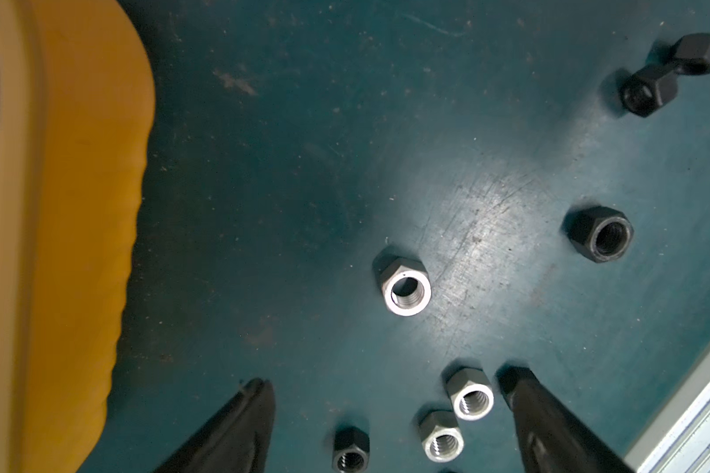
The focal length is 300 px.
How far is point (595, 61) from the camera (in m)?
0.135
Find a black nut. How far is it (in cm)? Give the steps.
Pixel: (351, 451)
Endpoints: (333, 450), (369, 450)
Apparent span = 369 − 333 = 36 px
True span ≈ 2.0 cm
Depth = focal length × true span ÷ apparent span = 300 × 2.0 ÷ 36 = 16.7 cm
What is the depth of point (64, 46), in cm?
7.5
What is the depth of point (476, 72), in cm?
13.0
